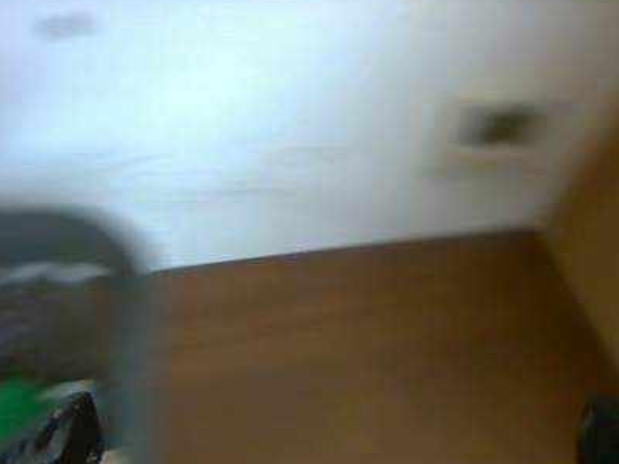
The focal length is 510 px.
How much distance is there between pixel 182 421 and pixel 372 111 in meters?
0.38

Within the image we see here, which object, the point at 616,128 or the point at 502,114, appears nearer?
the point at 502,114

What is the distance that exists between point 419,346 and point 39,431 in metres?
0.58

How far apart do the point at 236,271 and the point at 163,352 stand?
5.26 inches

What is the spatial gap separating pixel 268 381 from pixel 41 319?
0.26 meters

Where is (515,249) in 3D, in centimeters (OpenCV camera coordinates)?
(30.2, 2.5, 72.4)

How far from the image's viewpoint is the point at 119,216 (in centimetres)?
54.5

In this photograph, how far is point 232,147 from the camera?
50.1 centimetres

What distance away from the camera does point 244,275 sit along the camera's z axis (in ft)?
2.14

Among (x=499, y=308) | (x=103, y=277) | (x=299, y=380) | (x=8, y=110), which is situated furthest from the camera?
(x=499, y=308)

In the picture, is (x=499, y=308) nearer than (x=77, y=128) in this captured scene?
No

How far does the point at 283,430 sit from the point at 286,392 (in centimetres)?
4.1

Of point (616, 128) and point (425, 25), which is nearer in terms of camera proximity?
point (425, 25)

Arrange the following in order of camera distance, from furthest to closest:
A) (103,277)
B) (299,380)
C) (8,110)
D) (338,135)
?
1. (299,380)
2. (338,135)
3. (8,110)
4. (103,277)

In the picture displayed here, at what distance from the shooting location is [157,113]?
1.474 feet

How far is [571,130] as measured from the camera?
594 mm

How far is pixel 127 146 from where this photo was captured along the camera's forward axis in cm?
47.2

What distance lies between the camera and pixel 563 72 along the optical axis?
1.676 ft

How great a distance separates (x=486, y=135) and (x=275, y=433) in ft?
1.32

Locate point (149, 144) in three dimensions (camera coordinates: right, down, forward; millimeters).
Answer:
(-146, -80, 475)

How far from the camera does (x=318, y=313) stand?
630 millimetres

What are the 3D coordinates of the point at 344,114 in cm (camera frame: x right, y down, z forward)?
(3.5, -11.5, 49.6)

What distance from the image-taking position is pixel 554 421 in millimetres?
575
